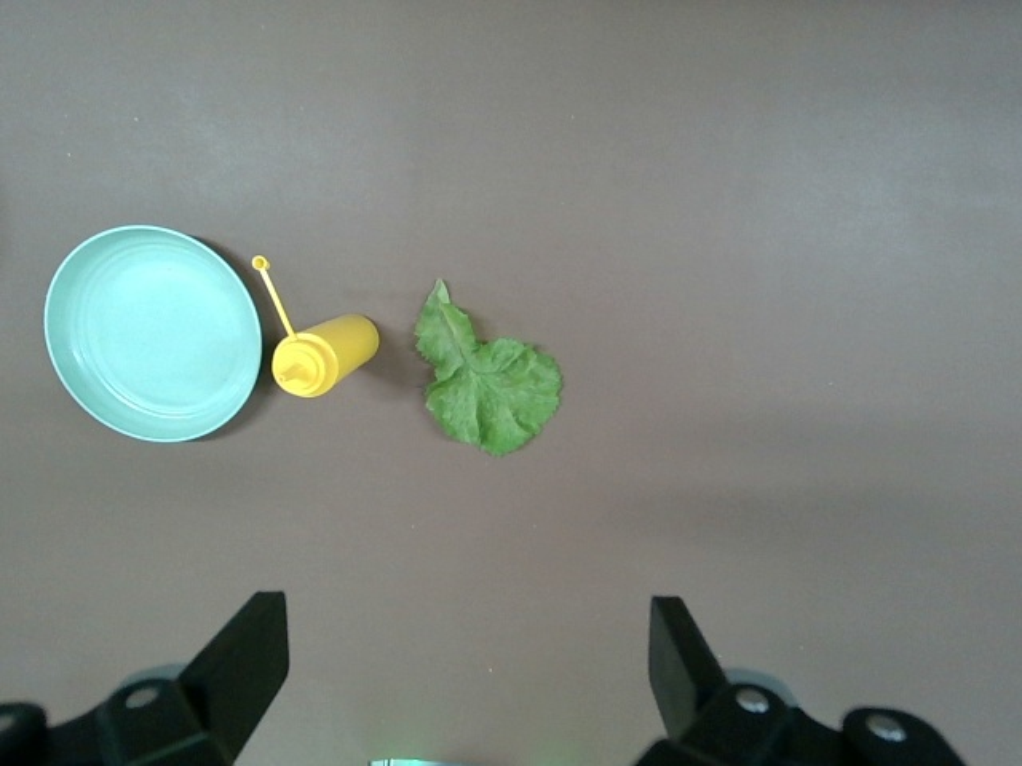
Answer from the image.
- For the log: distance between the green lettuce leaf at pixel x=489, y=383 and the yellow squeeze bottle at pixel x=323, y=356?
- Best guess: 17.8 centimetres.
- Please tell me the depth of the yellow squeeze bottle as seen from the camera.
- Somewhere near 43.6 centimetres.
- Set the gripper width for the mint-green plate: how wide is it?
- Probably around 20.0 centimetres.
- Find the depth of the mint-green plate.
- Estimated at 57.6 centimetres.
